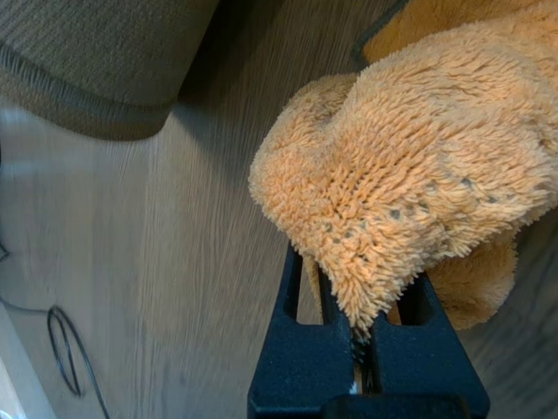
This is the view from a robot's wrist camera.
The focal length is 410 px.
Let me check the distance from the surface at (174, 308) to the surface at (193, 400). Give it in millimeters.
~87 millimetres.
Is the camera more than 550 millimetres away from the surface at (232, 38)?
No.
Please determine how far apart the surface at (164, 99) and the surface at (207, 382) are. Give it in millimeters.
~241 millimetres.
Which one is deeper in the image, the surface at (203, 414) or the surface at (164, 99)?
The surface at (203, 414).
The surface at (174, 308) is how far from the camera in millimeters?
~378 millimetres.
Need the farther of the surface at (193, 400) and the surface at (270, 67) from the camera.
The surface at (193, 400).
